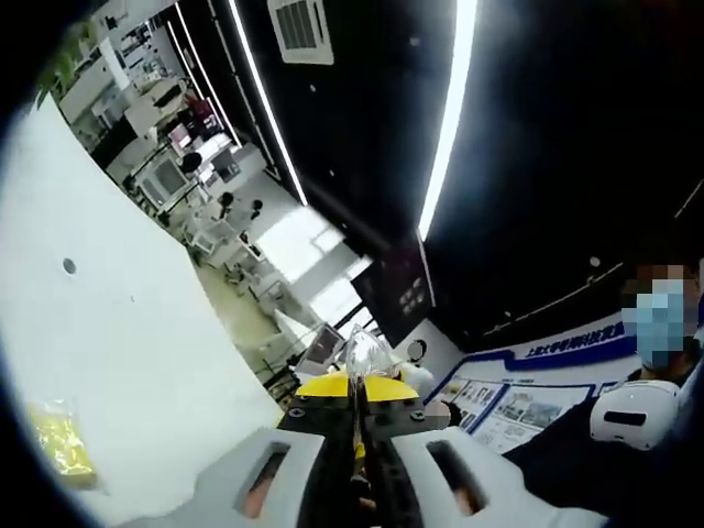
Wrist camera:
Q1. Depth reading at the point at x=430, y=337? Use a full sentence.
A1. The camera is separated from the point at x=430, y=337 by 4.47m.

Q2. Along the viewing direction, how far away is the point at x=279, y=72? Use a full sentence.
A2. The picture puts the point at x=279, y=72 at a depth of 2.47m.

Q3. Which is at a greater distance from the camera, the point at x=279, y=232 or the point at x=468, y=240? Use a full sentence.
A3. Checking the point at x=279, y=232 against the point at x=468, y=240, the farther from the camera turns out to be the point at x=279, y=232.

Q4. Work out how much farther the point at x=262, y=111 lies from the camera than the point at x=485, y=142 does. Use a full sentence.
A4. The offset in depth of the point at x=262, y=111 relative to the point at x=485, y=142 is 2.61m.

Q5. Compute the depth of the point at x=498, y=432 in camera coordinates. Use a full sentence.
A5. Measured from the camera, the point at x=498, y=432 is 1.31m away.

